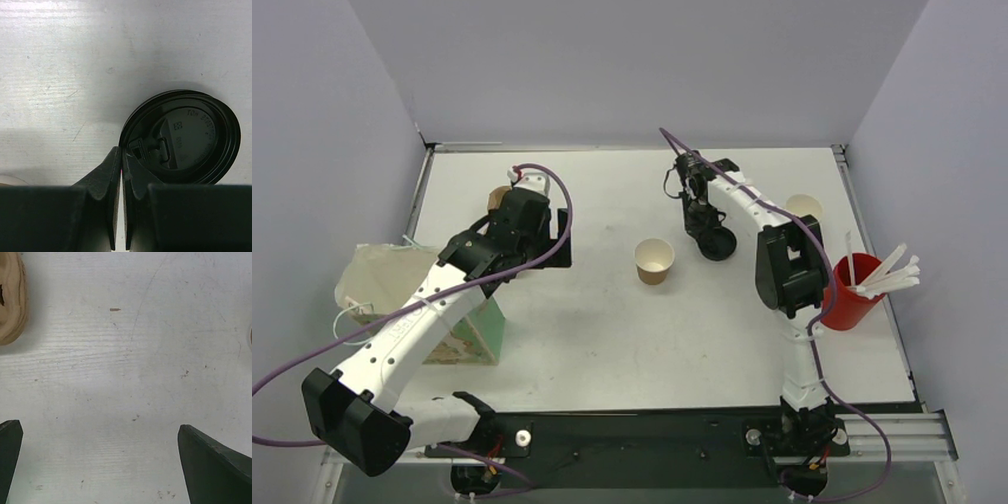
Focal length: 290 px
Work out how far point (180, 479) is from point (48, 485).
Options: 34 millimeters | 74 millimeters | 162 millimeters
162 millimeters
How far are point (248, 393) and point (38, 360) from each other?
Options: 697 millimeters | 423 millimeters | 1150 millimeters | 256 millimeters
256 millimeters
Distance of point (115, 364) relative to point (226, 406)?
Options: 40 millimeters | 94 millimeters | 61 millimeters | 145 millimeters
145 millimeters
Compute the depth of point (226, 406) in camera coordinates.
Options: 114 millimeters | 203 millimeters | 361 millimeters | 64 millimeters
361 millimeters
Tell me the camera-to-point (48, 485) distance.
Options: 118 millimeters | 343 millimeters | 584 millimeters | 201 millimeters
343 millimeters
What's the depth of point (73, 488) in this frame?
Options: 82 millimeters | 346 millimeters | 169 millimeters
346 millimeters
